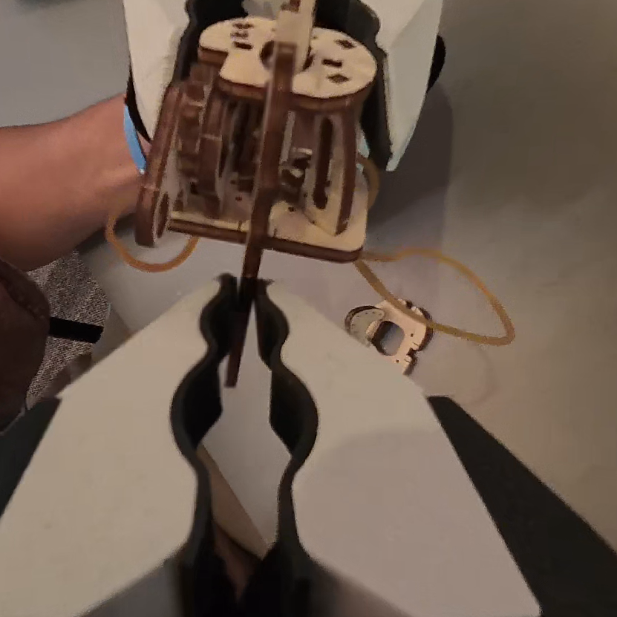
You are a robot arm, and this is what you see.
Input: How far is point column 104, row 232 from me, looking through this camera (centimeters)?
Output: 40.4 cm
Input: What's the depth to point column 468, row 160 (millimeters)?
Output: 261 mm
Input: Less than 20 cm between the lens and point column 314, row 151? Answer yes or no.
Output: Yes
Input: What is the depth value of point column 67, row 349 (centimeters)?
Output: 132.0 cm
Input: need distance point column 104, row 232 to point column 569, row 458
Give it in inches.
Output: 12.5 in
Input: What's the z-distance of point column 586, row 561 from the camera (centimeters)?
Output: 7.2 cm
